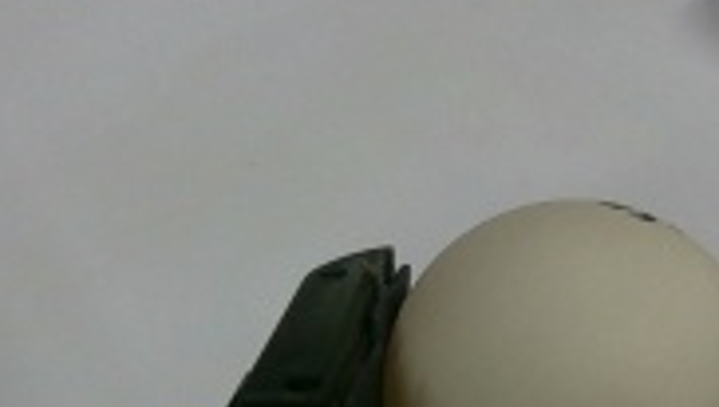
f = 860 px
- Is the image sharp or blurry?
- Somewhat blurry.
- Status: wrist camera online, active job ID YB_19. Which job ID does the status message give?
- YB_19
- Looking at this photo, what's the depth of point (400, 231)?
- 23.6 cm
- Need the closer of point (365, 45) and the cream ping-pong ball at (578, 393) to the camera.
- the cream ping-pong ball at (578, 393)
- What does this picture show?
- A smooth, rounded cream-coloured object sits beside a dark gripper finger, against a plain pale grey background.
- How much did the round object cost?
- Can't tell from the photo.
- Depth reading at point (148, 329)?
- 22.8 cm
- Given point (645, 353) and point (523, 21), return the one closer to the camera.
- point (645, 353)
